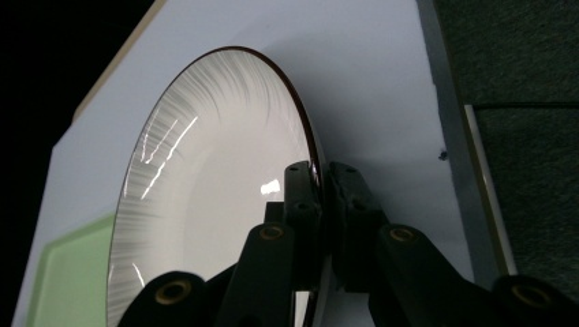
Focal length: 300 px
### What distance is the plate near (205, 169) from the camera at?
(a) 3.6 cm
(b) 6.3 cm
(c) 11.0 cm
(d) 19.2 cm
(d) 19.2 cm

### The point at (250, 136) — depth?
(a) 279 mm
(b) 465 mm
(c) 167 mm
(c) 167 mm

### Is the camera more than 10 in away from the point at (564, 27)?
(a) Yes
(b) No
(a) Yes

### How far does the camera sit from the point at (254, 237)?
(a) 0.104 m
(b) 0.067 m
(b) 0.067 m

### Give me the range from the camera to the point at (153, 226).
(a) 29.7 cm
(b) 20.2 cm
(b) 20.2 cm

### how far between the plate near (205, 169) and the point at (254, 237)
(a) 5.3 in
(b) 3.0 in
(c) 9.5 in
(a) 5.3 in

